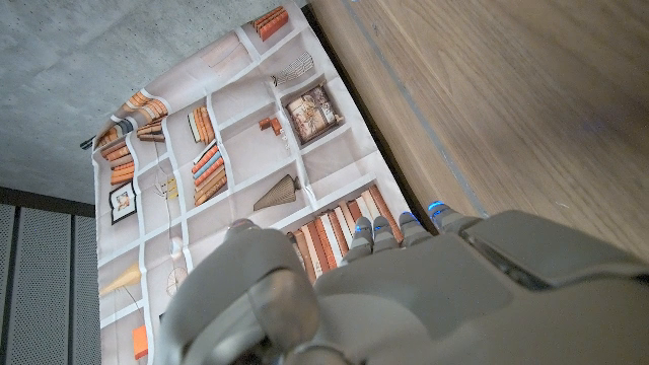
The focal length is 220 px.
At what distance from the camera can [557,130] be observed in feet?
0.433

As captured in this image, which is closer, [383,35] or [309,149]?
[383,35]

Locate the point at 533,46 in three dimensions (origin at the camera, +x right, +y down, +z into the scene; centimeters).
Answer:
(11.6, -7.6, 12.6)

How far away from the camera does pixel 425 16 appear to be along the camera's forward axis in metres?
0.204

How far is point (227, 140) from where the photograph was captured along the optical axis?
653 millimetres

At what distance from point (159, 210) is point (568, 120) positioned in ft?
2.655

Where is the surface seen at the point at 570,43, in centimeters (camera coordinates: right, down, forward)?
(11.9, -6.7, 10.9)

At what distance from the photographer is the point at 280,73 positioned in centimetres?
69.7

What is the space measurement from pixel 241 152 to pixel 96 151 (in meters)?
0.541

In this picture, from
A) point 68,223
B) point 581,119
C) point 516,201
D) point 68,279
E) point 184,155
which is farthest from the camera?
point 68,223

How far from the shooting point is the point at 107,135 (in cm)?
76.1

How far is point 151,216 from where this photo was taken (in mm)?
648

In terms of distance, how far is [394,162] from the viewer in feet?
1.676

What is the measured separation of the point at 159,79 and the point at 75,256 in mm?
1008

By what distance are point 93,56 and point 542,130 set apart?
116.5 cm

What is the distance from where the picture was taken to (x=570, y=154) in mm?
131

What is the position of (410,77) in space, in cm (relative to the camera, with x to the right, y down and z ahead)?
(10.6, -13.4, 28.2)

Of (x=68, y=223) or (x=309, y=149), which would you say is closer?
(x=309, y=149)

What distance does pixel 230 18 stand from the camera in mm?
819

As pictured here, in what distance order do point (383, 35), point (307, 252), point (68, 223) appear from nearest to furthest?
1. point (383, 35)
2. point (307, 252)
3. point (68, 223)

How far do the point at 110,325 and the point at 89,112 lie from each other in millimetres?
783

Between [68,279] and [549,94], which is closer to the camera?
[549,94]

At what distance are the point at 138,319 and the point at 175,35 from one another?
84.2 centimetres
